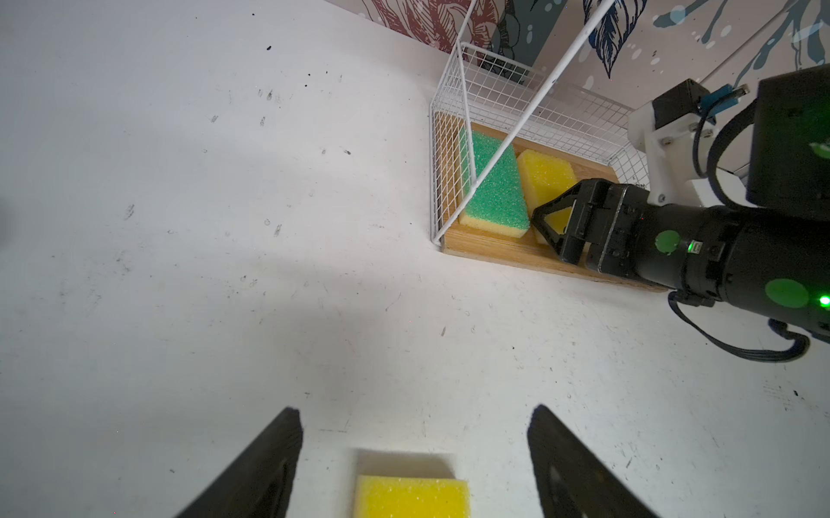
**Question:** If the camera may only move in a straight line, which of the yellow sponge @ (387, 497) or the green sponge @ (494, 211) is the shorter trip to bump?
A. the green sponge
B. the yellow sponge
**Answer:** B

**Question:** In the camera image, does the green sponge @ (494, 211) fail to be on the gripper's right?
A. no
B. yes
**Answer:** A

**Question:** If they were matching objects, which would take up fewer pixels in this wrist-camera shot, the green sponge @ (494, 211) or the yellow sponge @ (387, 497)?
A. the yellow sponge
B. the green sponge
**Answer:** B

